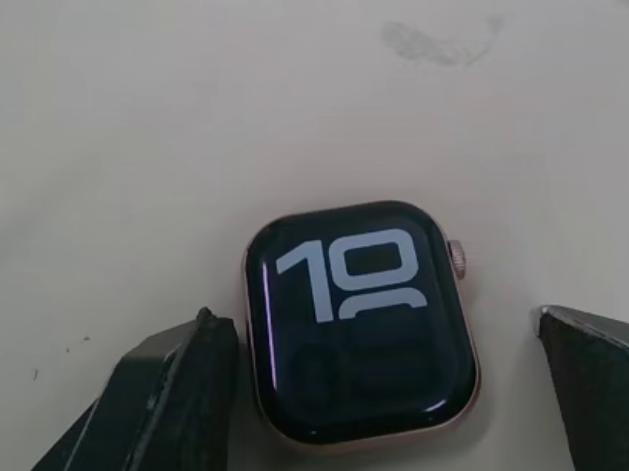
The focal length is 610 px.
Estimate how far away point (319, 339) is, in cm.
9.1
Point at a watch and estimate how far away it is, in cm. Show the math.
Position in the image: (357, 327)
Opposite edges: (343, 208), (377, 444)
Size in the image = sqrt((377 - 343)^2 + (444 - 208)^2) = 238 px
Real size: about 3.8 cm
Distance = focal length * real size / size in the image = 610 * 3.8 / 238 = 9.7 cm
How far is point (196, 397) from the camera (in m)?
0.081
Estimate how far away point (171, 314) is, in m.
0.105
